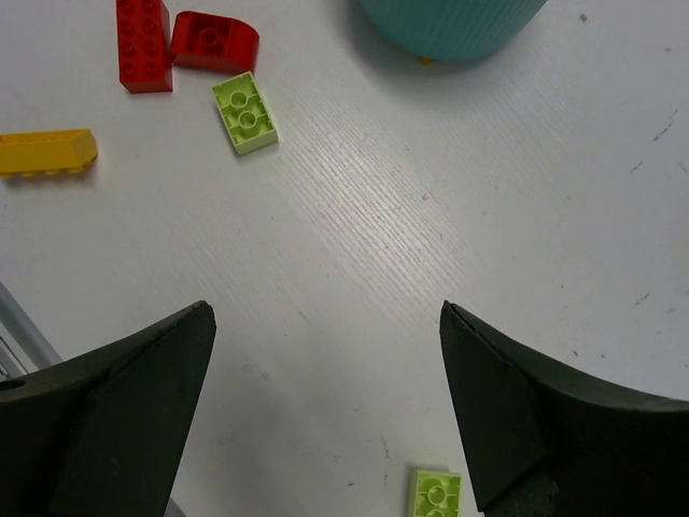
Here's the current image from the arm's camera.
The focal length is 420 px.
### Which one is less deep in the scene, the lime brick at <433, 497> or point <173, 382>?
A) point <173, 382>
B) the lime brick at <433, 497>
A) point <173, 382>

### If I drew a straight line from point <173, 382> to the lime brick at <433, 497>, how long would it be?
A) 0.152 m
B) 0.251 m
B) 0.251 m

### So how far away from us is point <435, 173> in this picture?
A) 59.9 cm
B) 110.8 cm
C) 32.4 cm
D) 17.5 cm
C) 32.4 cm

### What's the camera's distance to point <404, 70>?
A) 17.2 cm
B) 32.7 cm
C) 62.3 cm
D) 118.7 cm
B) 32.7 cm

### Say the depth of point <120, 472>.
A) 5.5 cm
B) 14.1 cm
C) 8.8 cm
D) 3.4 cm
C) 8.8 cm

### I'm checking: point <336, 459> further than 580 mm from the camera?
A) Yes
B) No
B) No

